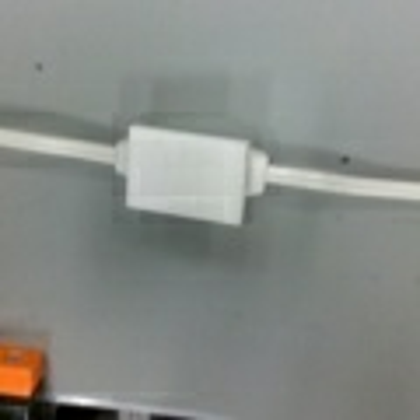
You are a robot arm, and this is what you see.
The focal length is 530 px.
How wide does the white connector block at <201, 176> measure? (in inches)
1.2 inches
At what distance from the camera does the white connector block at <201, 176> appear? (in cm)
19.0 centimetres
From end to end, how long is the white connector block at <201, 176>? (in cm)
4.6 centimetres
